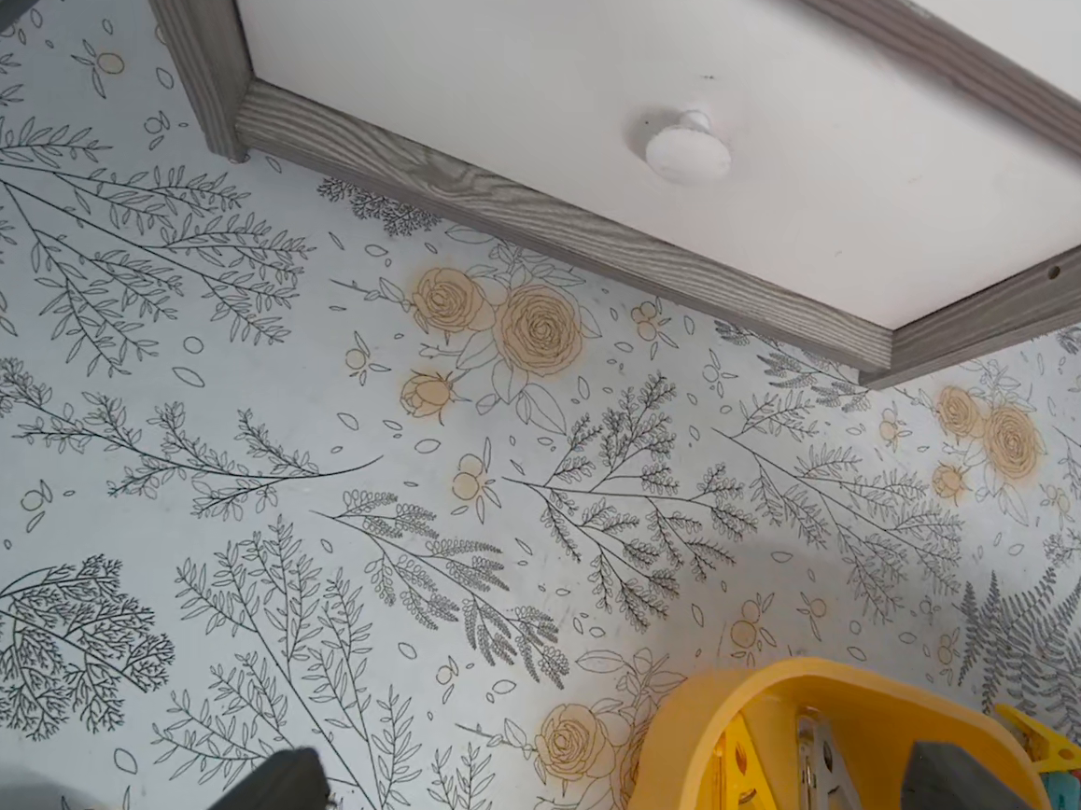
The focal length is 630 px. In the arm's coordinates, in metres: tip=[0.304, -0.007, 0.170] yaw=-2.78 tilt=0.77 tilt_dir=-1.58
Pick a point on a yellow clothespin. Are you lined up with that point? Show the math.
Yellow clothespin: pixel (739, 775)
Where the gripper would land if lowered vertically: (466, 654)
Gap right in the picture ≈ 0.110 m
Gap up in the picture ≈ -0.046 m
Picture right, in the arm's axes = (cos(yaw), sin(yaw)) = (cos(-2.78), sin(-2.78)) = (-0.935, -0.354)
Picture up, in the arm's axes = (-sin(yaw), cos(yaw)) = (0.354, -0.935)
Move = gap right × picture right + gap up × picture up = 0.110 × (-0.935, -0.354) + (-0.046) × (0.354, -0.935) = (-0.119, 0.004) m
Goal = tip + move = (0.304, -0.007) + (-0.119, 0.004) = (0.185, -0.003) m
Distance to move = √((-0.119)² + 0.004²) = 0.119 m
Lined up (within 0.02 m)? 0.119 ≥ 0.02, so no
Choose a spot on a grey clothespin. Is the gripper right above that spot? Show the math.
Grey clothespin: pixel (821, 759)
Where the gripper would land if lowered vertically: (466, 654)
Gap right in the picture ≈ 0.153 m
Gap up in the picture ≈ -0.045 m
Picture right, in the arm's axes = (cos(yaw), sin(yaw)) = (cos(-2.78), sin(-2.78)) = (-0.935, -0.354)
Picture up, in the arm's axes = (-sin(yaw), cos(yaw)) = (0.354, -0.935)
Move = gap right × picture right + gap up × picture up = 0.153 × (-0.935, -0.354) + (-0.045) × (0.354, -0.935) = (-0.159, -0.012) m
Goal = tip + move = (0.304, -0.007) + (-0.159, -0.012) = (0.145, -0.019) m
Distance to move = √((-0.159)² + (-0.012)²) = 0.159 m
Lined up (within 0.02 m)? 0.159 ≥ 0.02, so no
